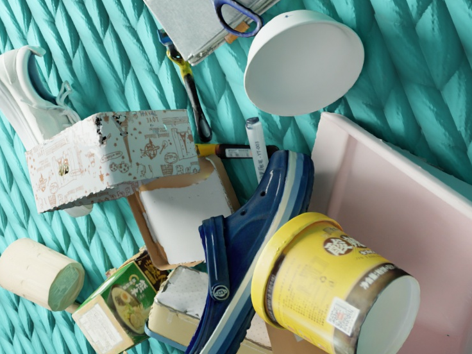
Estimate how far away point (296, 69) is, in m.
0.544
